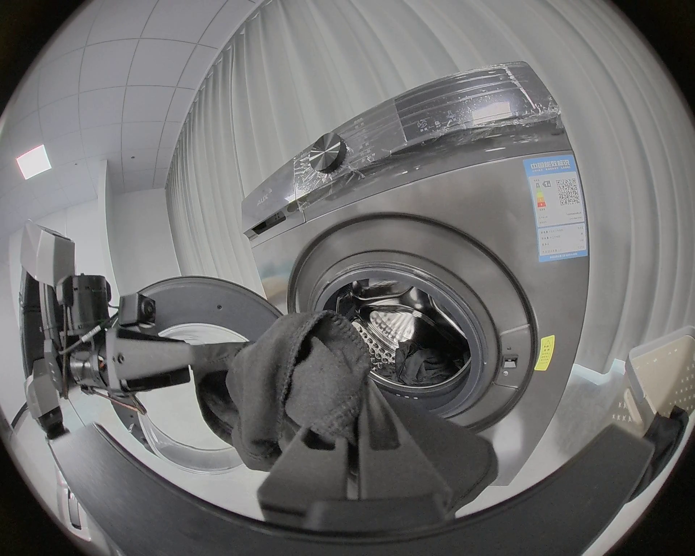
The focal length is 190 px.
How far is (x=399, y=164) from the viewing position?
0.199 meters

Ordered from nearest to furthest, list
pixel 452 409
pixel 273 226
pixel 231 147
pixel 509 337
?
pixel 509 337, pixel 452 409, pixel 273 226, pixel 231 147

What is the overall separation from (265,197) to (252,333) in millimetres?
271

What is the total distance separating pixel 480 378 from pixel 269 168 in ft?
3.756

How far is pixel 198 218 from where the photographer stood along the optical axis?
162.7 cm

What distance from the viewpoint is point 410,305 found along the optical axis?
563mm

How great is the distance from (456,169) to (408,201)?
66 millimetres

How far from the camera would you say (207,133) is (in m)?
1.169

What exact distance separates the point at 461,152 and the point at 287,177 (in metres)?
0.270

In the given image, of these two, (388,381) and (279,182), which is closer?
(279,182)

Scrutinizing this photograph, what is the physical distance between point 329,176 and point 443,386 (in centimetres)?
43.7

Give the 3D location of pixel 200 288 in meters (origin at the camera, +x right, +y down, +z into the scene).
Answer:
(-0.268, 0.020, 0.286)

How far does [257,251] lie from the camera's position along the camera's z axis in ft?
1.360

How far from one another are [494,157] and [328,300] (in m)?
0.324

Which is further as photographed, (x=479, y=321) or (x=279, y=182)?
(x=279, y=182)

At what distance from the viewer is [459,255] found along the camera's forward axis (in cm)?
20.5

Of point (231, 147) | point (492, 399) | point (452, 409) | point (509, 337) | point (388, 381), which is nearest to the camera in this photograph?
point (509, 337)

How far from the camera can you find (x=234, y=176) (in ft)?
3.465

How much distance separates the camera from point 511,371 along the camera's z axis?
19.5 centimetres

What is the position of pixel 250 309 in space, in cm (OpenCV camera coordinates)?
(-18.9, 6.1, 33.6)

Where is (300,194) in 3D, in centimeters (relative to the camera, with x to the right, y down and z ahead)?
(-7.7, -13.4, 28.2)

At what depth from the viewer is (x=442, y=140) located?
6.40 inches

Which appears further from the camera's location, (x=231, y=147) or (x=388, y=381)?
(x=231, y=147)
